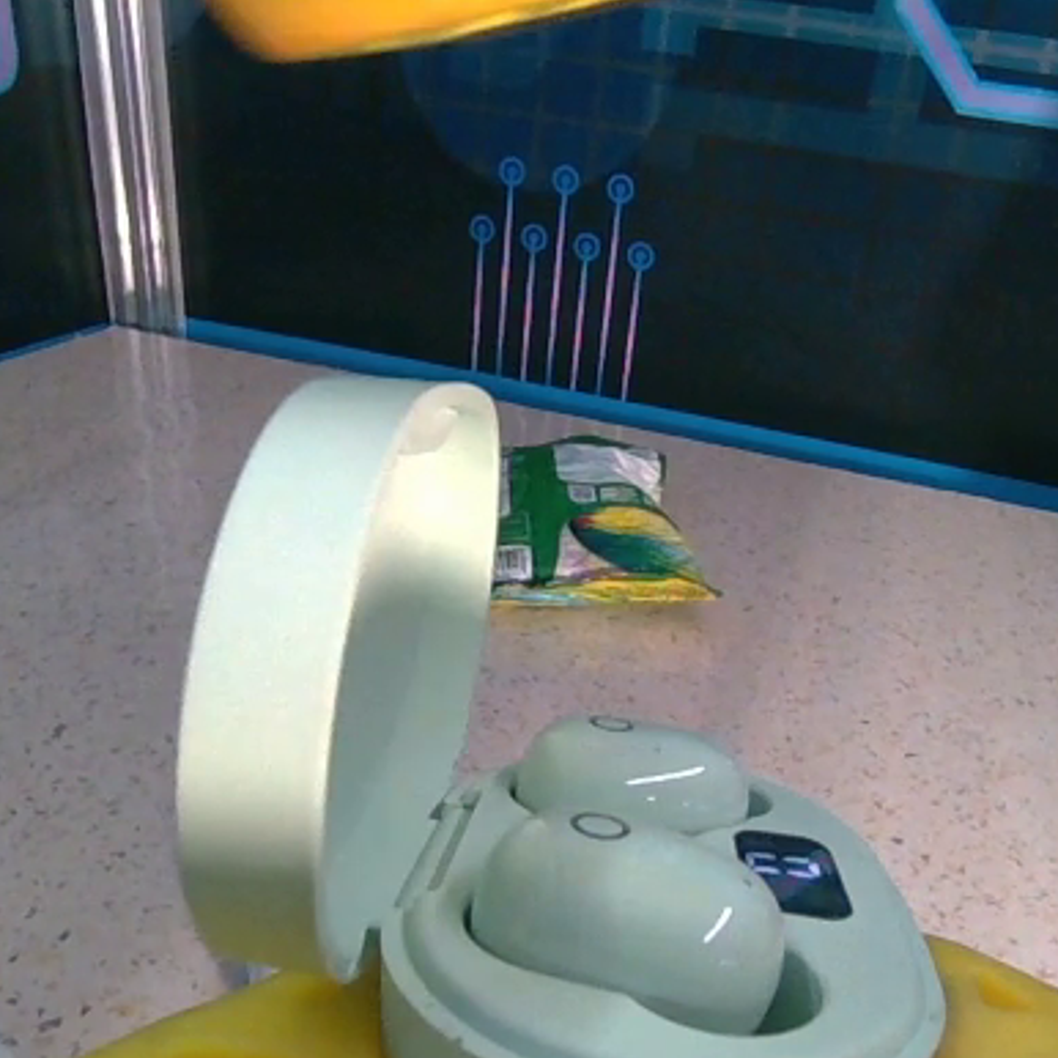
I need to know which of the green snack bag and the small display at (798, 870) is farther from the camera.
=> the green snack bag
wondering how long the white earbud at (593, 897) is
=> 2.0 cm
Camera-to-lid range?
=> 5.5 cm
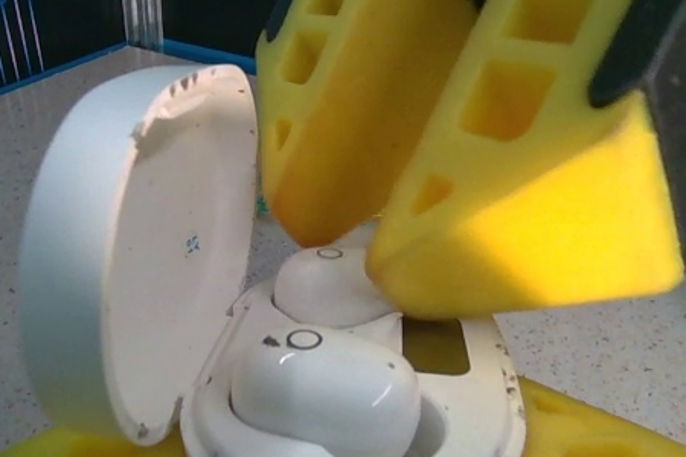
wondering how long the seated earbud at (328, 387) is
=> 2.0 cm
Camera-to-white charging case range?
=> 5.9 cm
